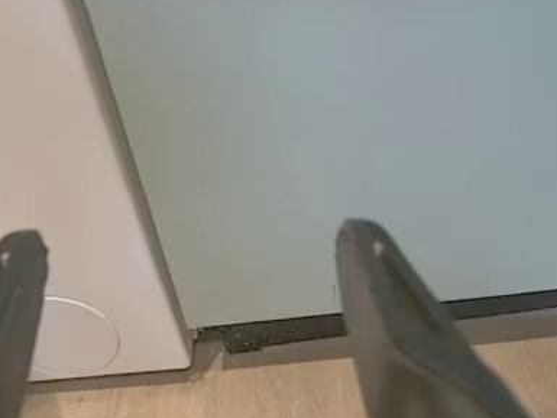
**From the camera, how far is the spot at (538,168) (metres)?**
0.531 metres

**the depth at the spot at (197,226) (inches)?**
21.7 inches

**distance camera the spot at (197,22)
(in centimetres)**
44.3 centimetres

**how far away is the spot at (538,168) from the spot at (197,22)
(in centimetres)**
26.8 centimetres

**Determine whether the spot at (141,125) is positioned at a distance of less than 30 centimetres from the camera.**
no

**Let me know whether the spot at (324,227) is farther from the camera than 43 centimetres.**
yes

